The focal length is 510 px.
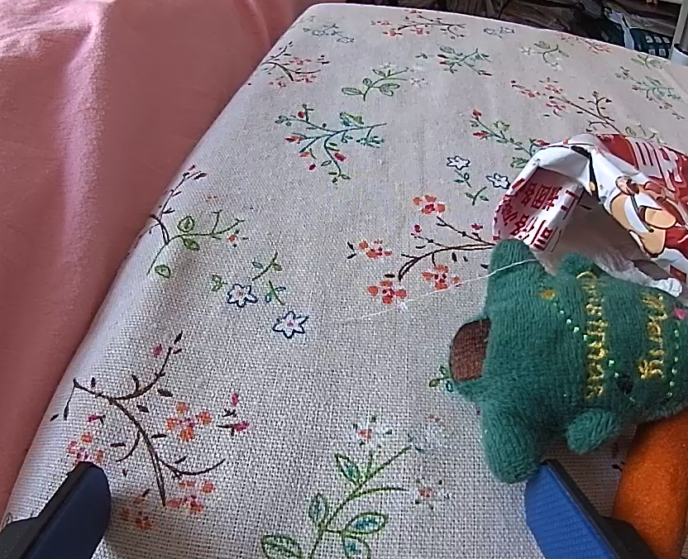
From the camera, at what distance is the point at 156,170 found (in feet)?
0.613

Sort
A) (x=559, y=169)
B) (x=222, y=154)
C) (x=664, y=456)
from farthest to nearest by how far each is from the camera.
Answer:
(x=222, y=154), (x=559, y=169), (x=664, y=456)

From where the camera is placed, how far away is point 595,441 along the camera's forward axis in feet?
0.317

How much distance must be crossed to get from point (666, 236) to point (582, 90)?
173 millimetres

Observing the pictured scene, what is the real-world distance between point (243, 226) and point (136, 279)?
38mm

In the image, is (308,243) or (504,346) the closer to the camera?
(504,346)

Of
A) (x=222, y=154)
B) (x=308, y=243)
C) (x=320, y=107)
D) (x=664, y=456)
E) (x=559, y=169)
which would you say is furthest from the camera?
(x=320, y=107)

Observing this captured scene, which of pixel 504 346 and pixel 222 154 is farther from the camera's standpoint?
pixel 222 154

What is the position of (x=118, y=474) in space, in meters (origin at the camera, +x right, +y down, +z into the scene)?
(-0.053, 0.045, 0.107)

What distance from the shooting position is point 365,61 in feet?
0.818

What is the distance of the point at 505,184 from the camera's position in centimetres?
18.5

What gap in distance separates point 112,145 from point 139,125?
0.76 inches

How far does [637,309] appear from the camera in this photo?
10.4 centimetres

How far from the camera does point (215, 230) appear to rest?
0.534ft

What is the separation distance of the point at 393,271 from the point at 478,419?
2.05 inches

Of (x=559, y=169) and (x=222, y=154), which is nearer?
(x=559, y=169)

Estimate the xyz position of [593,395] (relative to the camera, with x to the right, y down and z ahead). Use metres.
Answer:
(0.054, 0.023, 0.099)

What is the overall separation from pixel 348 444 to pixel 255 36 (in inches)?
10.66

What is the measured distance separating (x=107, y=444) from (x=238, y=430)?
3.4 cm

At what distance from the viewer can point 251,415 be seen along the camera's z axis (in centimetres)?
12.0

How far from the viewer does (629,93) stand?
25.0 centimetres

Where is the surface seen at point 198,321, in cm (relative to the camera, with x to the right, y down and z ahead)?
(-4.0, 1.1, 13.8)

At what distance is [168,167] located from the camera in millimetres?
192
